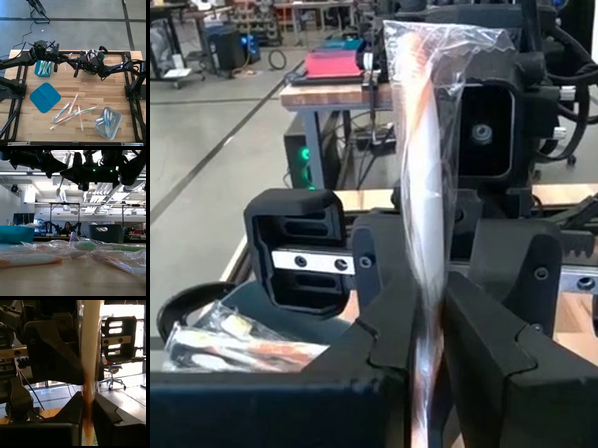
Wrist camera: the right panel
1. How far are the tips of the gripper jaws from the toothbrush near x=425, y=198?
Approximately 29 millimeters.
